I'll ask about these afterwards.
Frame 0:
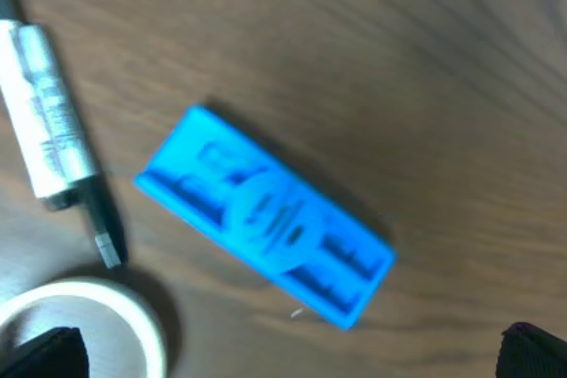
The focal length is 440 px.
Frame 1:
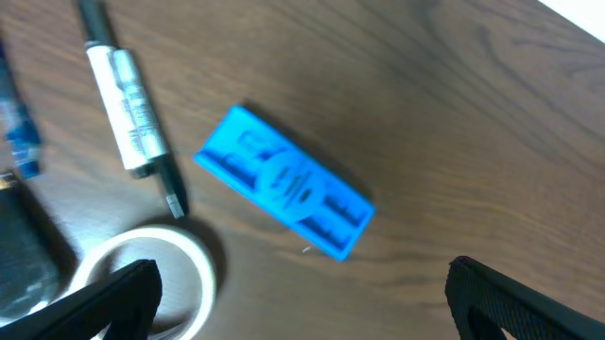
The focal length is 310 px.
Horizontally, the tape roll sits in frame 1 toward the left.
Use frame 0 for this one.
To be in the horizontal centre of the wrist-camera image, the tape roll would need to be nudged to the right.
